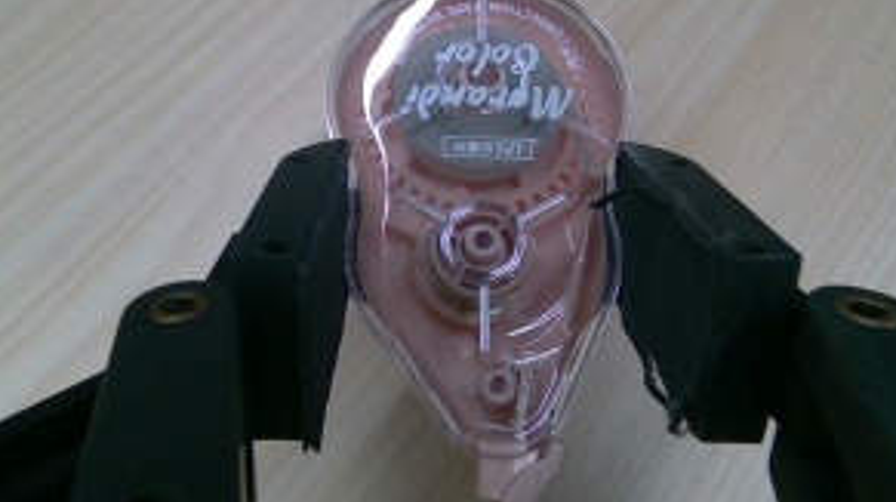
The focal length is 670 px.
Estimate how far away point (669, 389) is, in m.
0.080
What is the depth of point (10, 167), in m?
0.159
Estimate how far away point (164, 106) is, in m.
0.167
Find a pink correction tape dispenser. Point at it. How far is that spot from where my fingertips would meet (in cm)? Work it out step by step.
Where the fingertips would meet: pixel (485, 208), depth ≈ 11.4 cm
Pink correction tape dispenser: pixel (475, 84), depth ≈ 9.5 cm
Forward = object depth - fingertip depth = 9.5 - 11.4 = -1.9 cm
Right of the fingertips ≈ -0.3 cm
Down from the fingertips ≈ -1.9 cm
Straight-line distance = √(forward² + right² + down²) = √((-1.9)² + (-0.3)² + (-1.9)²) = 2.7 cm
